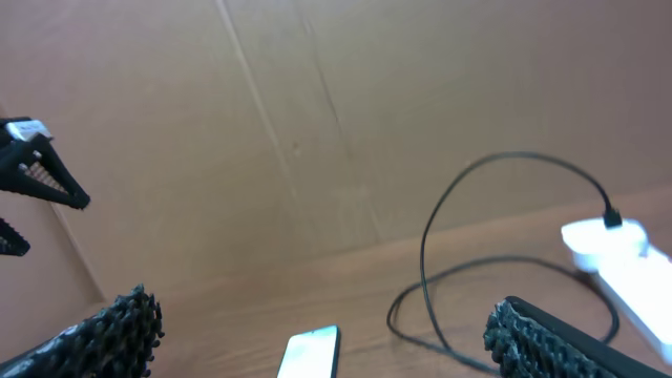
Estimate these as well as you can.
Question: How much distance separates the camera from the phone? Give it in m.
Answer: 0.427 metres or so.

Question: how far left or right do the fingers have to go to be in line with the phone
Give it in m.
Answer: It comes to 0.029 metres left.

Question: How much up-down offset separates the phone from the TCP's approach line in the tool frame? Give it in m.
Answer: It's 0.294 metres down.

